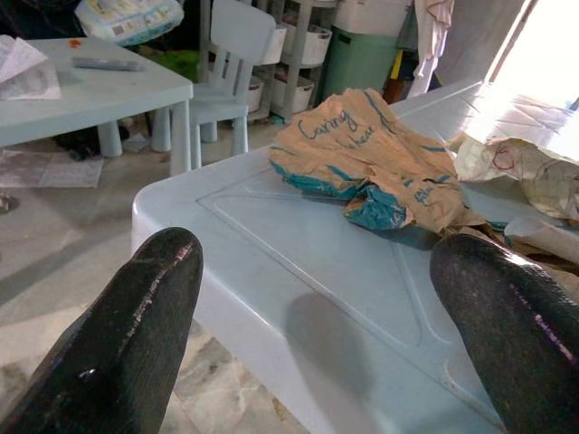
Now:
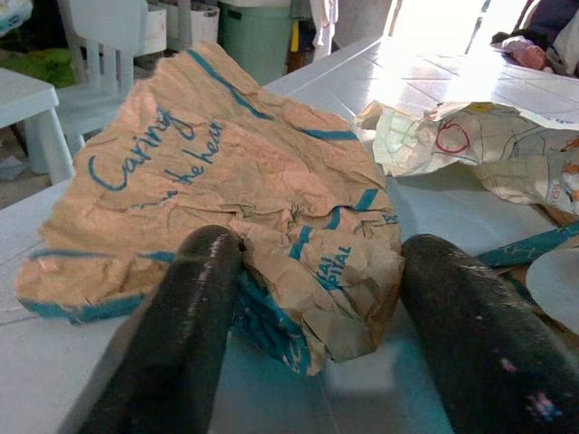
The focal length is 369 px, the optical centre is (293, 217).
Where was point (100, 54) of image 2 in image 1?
[226, 61]
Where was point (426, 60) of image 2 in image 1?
[519, 106]
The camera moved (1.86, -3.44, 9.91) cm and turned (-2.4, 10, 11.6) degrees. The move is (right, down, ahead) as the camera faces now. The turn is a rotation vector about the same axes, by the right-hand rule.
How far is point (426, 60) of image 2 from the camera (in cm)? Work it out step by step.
Same point in image 1: (519, 106)
Lens distortion: small
With the camera's turn undone = (519, 106) rotated by (2.4, -10, -11.6) degrees = (416, 64)
Disparity in x = 416 - 426 = -10 px
Pixels from centre = 416 - 293 = 123 px
Depth = (focal length * move right - pixels from centre * move ahead) / disparity = (369 * 1.86 - 123 * 9.91) / (-10) = (686.34 - 1218.93) / (-10) = -532.59 / (-10) = 53.3 cm
